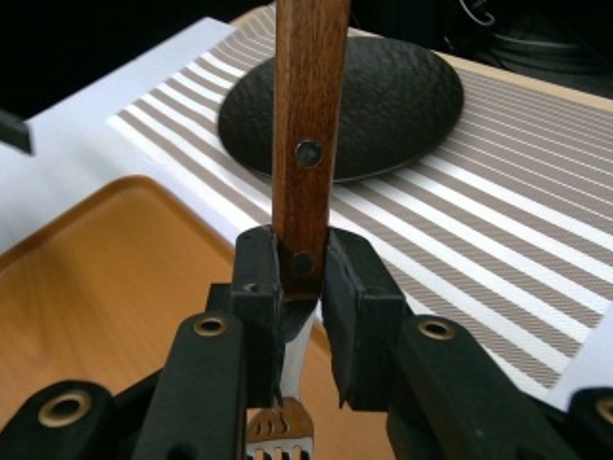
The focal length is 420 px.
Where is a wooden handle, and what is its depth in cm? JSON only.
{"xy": [311, 20], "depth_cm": 7.4}
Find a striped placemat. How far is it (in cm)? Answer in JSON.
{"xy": [514, 227], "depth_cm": 27.2}
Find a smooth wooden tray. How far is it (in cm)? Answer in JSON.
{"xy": [71, 311], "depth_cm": 29.8}
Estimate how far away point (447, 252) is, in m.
0.270
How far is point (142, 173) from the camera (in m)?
0.387
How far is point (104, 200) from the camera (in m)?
0.366
